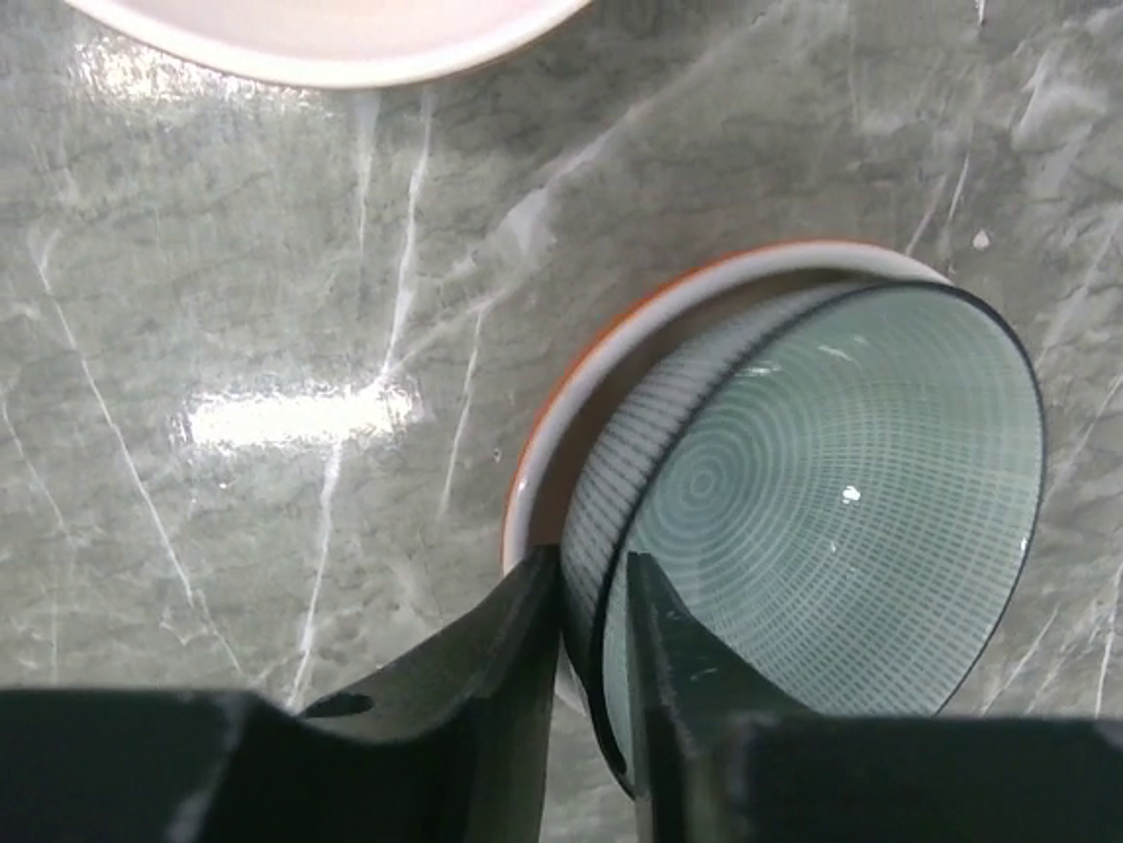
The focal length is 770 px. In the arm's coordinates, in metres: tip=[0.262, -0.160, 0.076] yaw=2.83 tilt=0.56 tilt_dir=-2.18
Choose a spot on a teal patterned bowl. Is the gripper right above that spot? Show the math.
Teal patterned bowl: at (843, 510)
Where the gripper would land: (593, 566)
Error right in the image ≈ 0.064 m
Error up in the image ≈ -0.004 m
Image right, in the arm's axes = (cos(yaw), sin(yaw)) = (cos(2.83), sin(2.83)) = (-0.952, 0.307)
Image up, in the arm's axes = (-sin(yaw), cos(yaw)) = (-0.307, -0.952)
Move = error right × image right + error up × image up = 0.064 × (-0.952, 0.307) + (-0.004) × (-0.307, -0.952) = (-0.060, 0.023) m
New position = tip + move = (0.262, -0.160) + (-0.060, 0.023) = (0.202, -0.137) m
Length of the move = √((-0.060)² + 0.023²) = 0.064 m
Lined up (within 0.02 m)? 0.064 ≥ 0.02, so no
